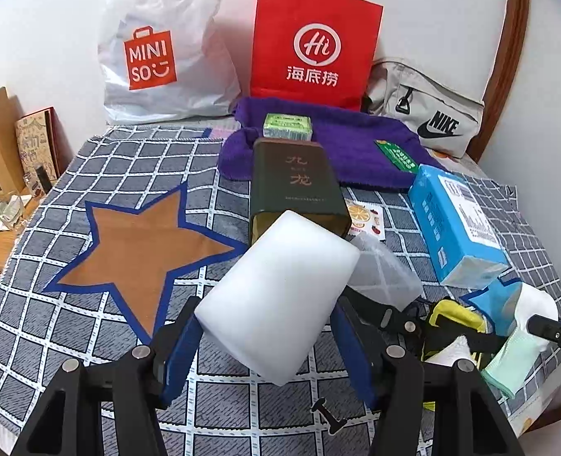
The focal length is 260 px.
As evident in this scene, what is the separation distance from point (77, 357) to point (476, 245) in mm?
378

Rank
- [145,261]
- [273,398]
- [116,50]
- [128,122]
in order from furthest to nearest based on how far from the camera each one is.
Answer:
[128,122], [116,50], [145,261], [273,398]

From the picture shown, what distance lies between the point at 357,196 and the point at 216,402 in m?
0.278

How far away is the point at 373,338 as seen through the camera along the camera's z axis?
0.083 meters

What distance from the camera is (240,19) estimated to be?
398mm

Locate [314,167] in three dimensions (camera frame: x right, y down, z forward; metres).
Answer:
(0.032, -0.056, 0.233)

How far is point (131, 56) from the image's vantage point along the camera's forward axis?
28.0cm

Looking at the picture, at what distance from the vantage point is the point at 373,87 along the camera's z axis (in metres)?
0.467

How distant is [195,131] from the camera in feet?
1.230

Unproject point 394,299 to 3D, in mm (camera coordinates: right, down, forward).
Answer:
(108, 66, 218)

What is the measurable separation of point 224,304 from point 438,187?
290 millimetres

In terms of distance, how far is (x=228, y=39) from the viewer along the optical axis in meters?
0.427

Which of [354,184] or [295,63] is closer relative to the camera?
[354,184]

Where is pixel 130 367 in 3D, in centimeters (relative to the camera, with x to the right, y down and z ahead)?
(-4.7, 4.4, 6.2)

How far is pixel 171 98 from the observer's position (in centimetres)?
34.9

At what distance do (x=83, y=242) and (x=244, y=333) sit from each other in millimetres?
213

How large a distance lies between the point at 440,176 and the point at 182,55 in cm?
40.0

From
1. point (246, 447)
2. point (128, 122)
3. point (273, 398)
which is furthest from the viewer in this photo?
point (128, 122)

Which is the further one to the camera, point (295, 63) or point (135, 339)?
point (295, 63)

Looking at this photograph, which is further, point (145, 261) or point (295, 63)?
point (295, 63)

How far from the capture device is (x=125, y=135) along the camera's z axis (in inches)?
13.61

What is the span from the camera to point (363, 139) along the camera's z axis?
445 millimetres

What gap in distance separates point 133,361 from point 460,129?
69.0 centimetres
